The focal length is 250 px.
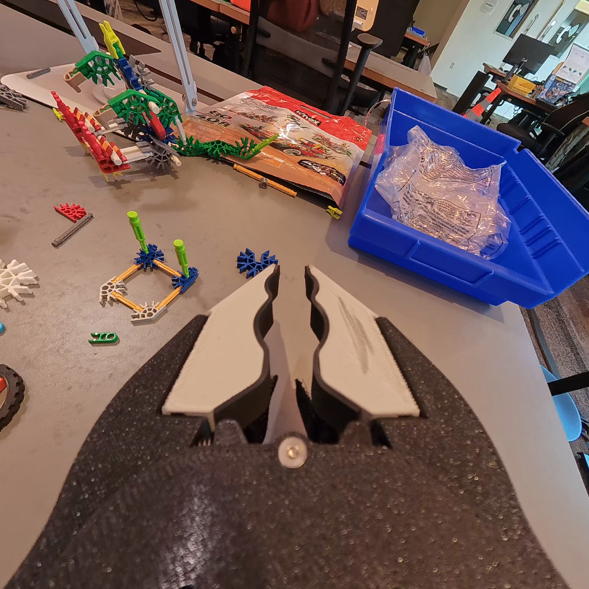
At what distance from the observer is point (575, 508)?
17.1 centimetres

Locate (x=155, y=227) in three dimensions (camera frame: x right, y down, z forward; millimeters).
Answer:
(-125, -60, 222)

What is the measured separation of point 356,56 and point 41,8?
1.234 m

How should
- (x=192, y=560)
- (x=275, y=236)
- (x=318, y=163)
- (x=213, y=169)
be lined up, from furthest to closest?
1. (x=318, y=163)
2. (x=213, y=169)
3. (x=275, y=236)
4. (x=192, y=560)

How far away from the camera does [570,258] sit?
0.231m

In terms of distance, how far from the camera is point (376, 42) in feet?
3.613

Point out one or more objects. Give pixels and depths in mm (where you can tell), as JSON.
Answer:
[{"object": "blue bin", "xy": [471, 274], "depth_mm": 242}, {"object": "blue snowflake connector", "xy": [251, 260], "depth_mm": 223}, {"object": "crumpled clear bag", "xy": [443, 191]}]

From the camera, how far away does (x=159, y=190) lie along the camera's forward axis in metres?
0.252

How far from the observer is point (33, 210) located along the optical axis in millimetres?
198

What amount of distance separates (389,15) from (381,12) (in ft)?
0.207

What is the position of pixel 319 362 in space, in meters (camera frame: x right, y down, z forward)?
(0.008, 0.021, 0.077)

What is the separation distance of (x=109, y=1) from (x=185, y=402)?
3.179m

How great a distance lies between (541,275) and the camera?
24.9cm

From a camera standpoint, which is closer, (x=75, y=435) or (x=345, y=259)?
(x=75, y=435)

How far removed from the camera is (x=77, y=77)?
213 mm

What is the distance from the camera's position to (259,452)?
5.1cm

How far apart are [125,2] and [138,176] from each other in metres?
3.471

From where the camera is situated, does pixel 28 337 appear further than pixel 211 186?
No
